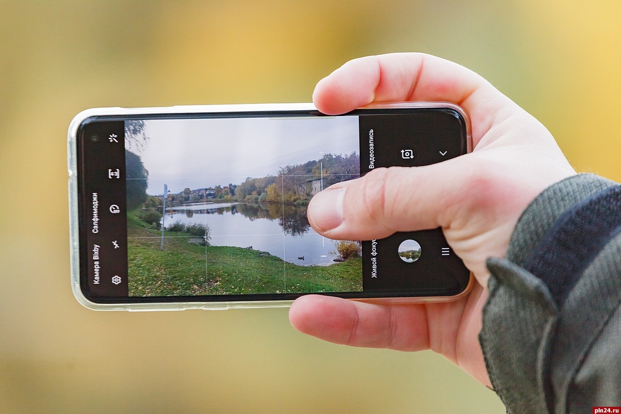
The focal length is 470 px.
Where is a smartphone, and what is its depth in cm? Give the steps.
Position in the image: (248, 205)
Edge pixels: (71, 211), (469, 149)
Apparent span = √((469 − 71)² + (211 − 149)²) = 403 px
True span ≈ 14.6 cm
Distance from the camera = focal length × true span / apparent span = 470 × 14.6 / 403 = 17.0 cm
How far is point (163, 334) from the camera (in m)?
0.23
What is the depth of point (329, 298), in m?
0.17
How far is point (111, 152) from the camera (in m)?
0.17
